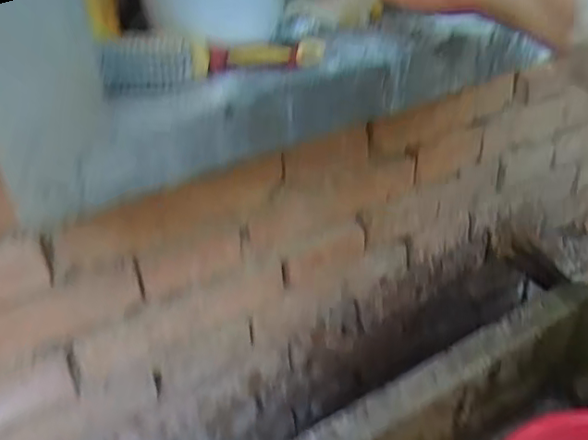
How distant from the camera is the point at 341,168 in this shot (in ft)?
2.142

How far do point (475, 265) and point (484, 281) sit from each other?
0.180 feet

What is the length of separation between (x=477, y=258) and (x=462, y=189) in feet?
0.487

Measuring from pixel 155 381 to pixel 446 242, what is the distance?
1.490 feet

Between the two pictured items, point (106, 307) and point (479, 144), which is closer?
point (106, 307)

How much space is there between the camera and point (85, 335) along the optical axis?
1.871ft

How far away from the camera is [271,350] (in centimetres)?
73.3

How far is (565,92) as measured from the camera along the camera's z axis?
2.771ft

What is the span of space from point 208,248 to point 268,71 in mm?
229

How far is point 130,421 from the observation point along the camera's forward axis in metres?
0.650

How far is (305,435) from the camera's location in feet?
2.281

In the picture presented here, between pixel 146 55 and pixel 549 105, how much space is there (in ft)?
2.049

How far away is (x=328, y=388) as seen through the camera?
82.9 centimetres

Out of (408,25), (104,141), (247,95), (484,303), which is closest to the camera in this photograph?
(104,141)

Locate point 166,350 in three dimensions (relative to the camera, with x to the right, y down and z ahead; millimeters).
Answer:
(-137, 141, 633)

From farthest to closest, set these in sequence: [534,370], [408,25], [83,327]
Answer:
[534,370]
[83,327]
[408,25]

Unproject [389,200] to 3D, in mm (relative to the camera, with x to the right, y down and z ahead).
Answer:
(119, -25, 731)

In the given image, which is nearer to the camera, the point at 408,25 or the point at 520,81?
the point at 408,25

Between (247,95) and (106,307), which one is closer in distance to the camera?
(247,95)

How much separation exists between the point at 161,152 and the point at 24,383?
0.977 ft

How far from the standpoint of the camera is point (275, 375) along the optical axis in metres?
0.754

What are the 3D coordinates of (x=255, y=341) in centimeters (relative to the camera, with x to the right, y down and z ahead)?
(-4.6, 14.7, 71.1)

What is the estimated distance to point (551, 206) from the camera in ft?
3.106
